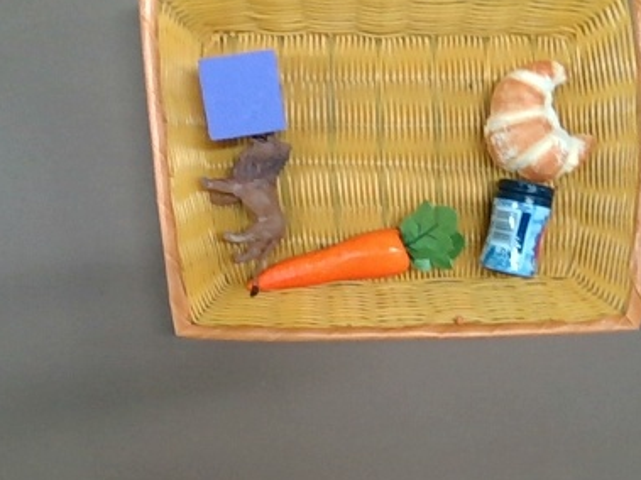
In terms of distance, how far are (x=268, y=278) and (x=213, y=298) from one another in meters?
0.049

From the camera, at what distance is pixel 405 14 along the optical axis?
1.727 feet

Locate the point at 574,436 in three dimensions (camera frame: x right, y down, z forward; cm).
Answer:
(23.2, 18.1, 58.6)

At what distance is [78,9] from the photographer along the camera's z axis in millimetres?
560

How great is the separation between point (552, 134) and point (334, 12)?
0.200 m

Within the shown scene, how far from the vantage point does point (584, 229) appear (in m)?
0.566

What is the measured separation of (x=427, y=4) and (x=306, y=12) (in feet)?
0.307

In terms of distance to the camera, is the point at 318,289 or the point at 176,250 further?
the point at 318,289

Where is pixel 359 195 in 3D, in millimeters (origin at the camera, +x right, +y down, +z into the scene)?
(34, -38, 574)

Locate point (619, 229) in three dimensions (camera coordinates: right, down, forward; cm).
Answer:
(24.7, -0.9, 53.7)

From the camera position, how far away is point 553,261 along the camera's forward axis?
579 mm

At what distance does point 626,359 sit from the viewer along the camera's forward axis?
58.2 centimetres

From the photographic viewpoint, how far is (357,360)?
0.579m

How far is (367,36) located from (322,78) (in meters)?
0.051

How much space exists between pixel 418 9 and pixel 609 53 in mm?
157

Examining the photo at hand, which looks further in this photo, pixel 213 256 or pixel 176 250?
pixel 213 256

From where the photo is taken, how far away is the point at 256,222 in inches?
21.94

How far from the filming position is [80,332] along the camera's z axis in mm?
578

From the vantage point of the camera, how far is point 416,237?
0.550 m

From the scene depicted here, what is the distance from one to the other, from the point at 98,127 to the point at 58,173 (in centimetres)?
5.3
